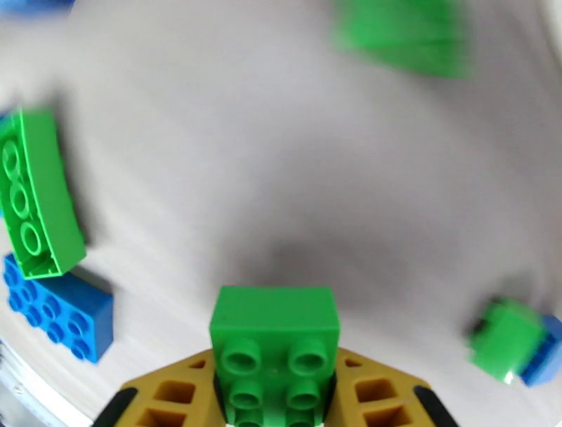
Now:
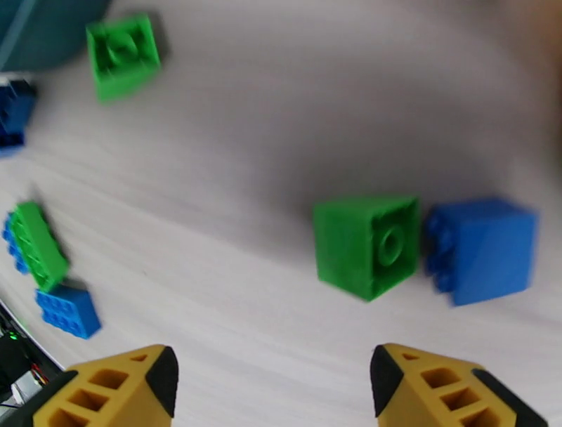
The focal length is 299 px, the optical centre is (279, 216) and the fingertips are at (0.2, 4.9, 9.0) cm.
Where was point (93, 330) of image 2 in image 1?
[104, 349]
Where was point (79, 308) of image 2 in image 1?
[96, 323]
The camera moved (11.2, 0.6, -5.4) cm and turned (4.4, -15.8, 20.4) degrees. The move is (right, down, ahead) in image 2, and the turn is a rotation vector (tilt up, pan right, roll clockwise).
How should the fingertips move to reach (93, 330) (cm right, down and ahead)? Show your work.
In image 1: (104, 349)
Lens distortion: too large to triangulate
Depth ≈ 16.9 cm
Right of the camera ≈ -13.4 cm
Down from the camera ≈ 8.2 cm
Offset = (right, down, depth) - fingertips = (-13.4, 8.2, 16.9) - (0.2, 4.9, 9.0) = (-13.6, 3.3, 7.9) cm
Is that point where the fingertips would close? no
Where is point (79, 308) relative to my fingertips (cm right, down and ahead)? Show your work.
In image 1: (96, 323)
Lens distortion: too large to triangulate
Depth ≈ 16.0 cm
Right of the camera ≈ -13.7 cm
Down from the camera ≈ 6.3 cm
Offset = (right, down, depth) - fingertips = (-13.7, 6.3, 16.0) - (0.2, 4.9, 9.0) = (-13.9, 1.4, 7.0) cm
Is that point where the fingertips would close? no
